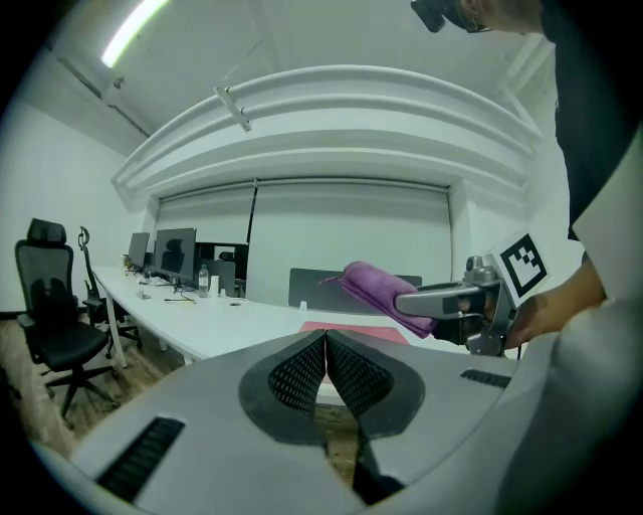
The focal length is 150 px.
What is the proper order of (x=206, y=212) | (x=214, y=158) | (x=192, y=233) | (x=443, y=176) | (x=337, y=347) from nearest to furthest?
(x=337, y=347), (x=192, y=233), (x=443, y=176), (x=214, y=158), (x=206, y=212)

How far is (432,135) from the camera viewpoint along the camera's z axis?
834 millimetres

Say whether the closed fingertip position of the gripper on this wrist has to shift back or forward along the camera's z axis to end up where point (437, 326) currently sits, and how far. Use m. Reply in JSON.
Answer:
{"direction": "forward", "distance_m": 0.047}

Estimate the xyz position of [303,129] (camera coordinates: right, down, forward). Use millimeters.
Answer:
(-147, -952, 934)

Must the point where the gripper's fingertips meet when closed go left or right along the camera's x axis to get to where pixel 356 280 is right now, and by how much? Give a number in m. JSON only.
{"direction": "right", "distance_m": 0.037}

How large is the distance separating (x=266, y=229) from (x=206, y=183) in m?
0.902

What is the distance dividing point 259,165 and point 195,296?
108.4cm

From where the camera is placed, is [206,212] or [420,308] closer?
[420,308]

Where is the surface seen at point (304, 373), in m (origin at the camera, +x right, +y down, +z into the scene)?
(-0.010, 0.065, 0.072)

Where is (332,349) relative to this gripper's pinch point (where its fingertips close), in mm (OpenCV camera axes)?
(-3, 6, -21)

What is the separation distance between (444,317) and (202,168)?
197.1 centimetres

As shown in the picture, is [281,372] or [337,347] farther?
[337,347]

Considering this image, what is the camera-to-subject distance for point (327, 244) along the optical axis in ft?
3.849

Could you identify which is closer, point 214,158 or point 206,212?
point 214,158

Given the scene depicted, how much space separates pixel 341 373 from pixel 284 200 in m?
1.335

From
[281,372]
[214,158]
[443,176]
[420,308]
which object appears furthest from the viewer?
[214,158]

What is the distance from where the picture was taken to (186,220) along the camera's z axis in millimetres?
1364

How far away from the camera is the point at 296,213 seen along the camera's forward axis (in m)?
1.221

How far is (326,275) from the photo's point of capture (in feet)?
2.856

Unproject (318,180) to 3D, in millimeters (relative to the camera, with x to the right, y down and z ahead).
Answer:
(-38, -637, 1191)

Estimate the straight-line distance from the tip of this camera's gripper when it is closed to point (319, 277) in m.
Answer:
0.766

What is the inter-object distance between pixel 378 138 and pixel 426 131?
0.406m

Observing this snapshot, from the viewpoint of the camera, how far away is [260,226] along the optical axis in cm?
124.7

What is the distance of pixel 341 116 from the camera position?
35.95 inches

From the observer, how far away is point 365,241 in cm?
114.3

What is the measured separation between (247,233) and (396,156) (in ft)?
4.508

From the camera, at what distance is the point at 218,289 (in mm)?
913
